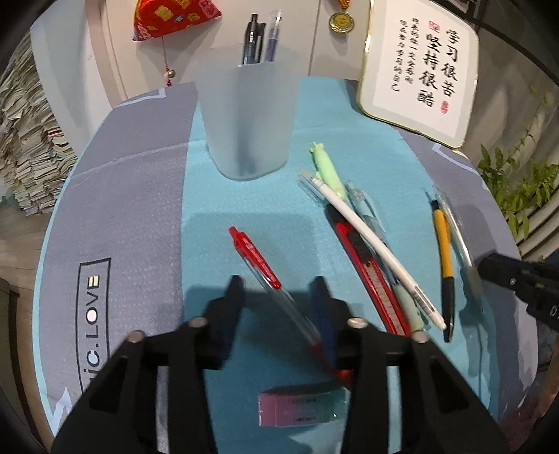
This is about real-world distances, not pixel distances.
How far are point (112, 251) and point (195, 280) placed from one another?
7.6 cm

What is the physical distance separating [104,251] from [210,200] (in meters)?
0.098

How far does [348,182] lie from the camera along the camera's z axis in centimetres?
17.1

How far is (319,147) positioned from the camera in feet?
0.597

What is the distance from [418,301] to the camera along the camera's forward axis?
113 millimetres

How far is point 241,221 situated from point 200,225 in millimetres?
29

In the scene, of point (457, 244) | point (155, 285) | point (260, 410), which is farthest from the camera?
point (457, 244)

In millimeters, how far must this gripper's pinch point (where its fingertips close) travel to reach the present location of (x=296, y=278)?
11

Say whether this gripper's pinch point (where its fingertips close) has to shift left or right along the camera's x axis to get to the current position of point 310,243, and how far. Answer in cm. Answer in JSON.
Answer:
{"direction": "right", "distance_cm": 2.0}

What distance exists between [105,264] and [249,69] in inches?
6.46

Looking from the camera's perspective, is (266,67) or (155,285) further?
(155,285)

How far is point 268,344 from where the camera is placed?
0.357 feet

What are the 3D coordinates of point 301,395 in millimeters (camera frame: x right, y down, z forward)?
(11, 89, 88)

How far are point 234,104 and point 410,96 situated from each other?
0.822 feet

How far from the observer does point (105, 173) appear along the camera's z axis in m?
0.164

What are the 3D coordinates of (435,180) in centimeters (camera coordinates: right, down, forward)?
(17.5, -5.4, 19.3)

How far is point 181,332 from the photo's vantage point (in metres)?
0.068

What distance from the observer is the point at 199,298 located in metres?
0.119

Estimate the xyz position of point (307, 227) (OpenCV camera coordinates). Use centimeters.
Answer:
(1.9, 0.0, 15.0)

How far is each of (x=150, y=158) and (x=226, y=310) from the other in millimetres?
174

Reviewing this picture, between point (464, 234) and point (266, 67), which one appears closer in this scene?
point (266, 67)

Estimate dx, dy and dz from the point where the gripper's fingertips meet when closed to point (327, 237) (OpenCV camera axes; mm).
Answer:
(33, -28, 17)

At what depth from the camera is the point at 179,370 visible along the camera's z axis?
0.050 meters

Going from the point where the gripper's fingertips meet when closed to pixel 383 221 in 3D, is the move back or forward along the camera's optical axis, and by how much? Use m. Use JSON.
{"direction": "forward", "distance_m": 0.027}

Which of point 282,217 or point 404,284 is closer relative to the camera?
point 404,284

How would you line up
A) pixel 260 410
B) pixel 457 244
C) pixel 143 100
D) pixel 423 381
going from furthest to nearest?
pixel 143 100
pixel 457 244
pixel 260 410
pixel 423 381

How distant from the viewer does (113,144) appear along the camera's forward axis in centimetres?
18.8
